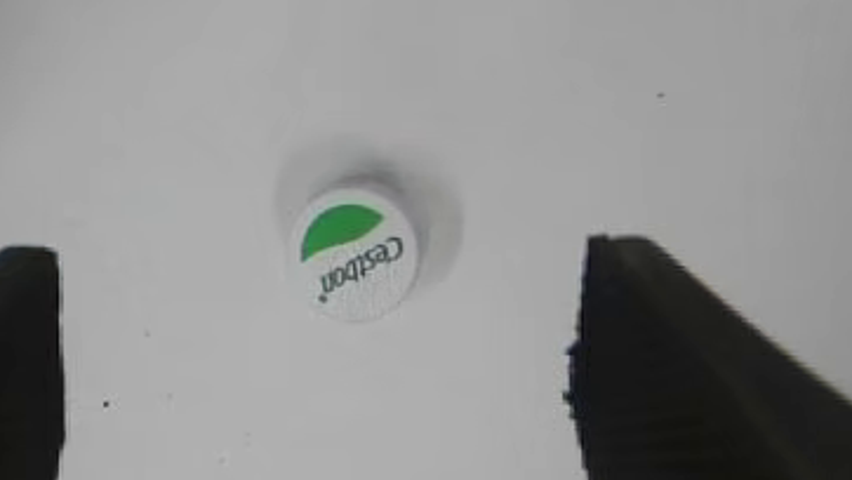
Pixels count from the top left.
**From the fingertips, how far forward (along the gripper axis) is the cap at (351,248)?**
13.5 cm

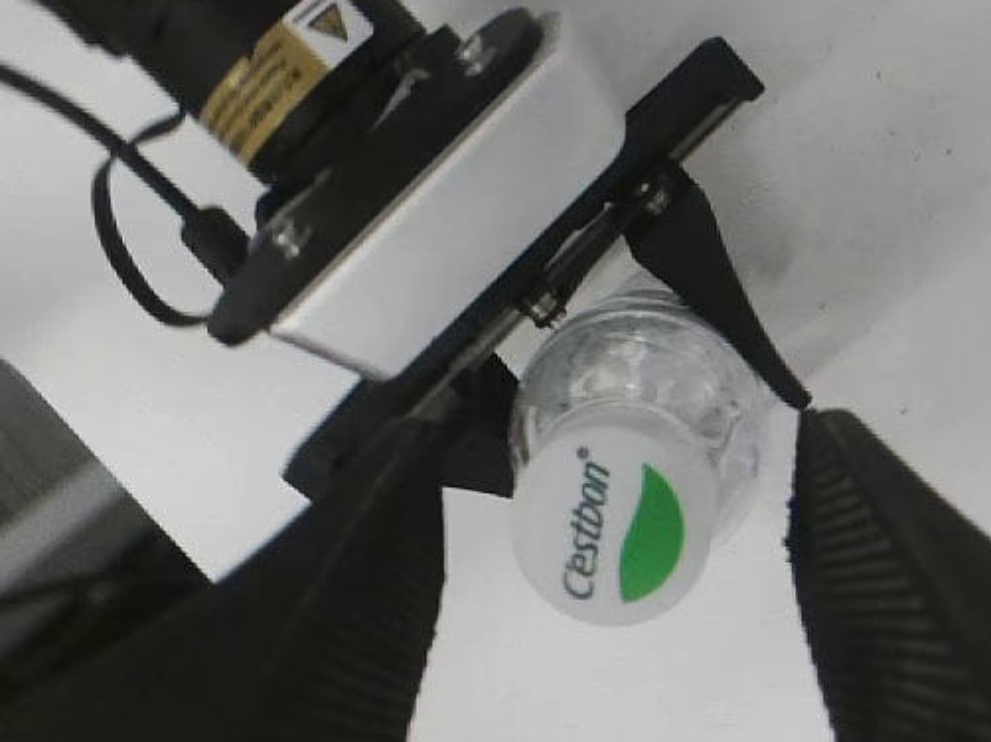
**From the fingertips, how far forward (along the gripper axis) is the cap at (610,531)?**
3.1 cm

